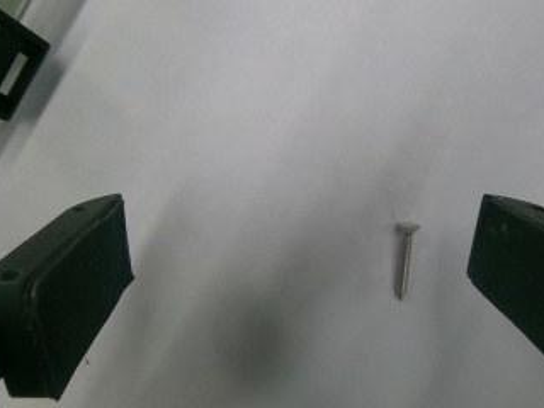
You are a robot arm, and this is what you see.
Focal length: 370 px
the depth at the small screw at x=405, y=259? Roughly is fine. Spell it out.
one hundred eighteen millimetres
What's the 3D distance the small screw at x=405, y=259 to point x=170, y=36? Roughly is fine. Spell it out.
one hundred three millimetres
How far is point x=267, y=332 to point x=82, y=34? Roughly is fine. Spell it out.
one hundred thirteen millimetres
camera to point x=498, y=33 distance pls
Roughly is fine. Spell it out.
one hundred twenty-one millimetres
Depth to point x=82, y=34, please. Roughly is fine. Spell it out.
one hundred sixteen millimetres
